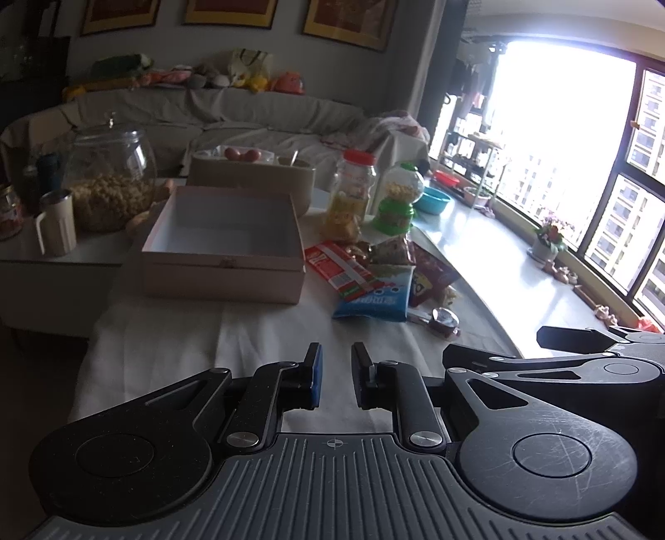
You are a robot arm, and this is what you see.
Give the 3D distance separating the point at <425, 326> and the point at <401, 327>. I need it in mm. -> 40 millimeters.
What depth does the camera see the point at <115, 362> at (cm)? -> 24.7 centimeters.
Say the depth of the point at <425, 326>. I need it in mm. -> 414 millimeters.
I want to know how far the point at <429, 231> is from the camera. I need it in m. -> 2.274 meters.
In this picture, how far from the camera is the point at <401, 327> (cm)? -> 40.1 centimeters.
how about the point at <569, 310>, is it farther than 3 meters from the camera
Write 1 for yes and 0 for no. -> 0
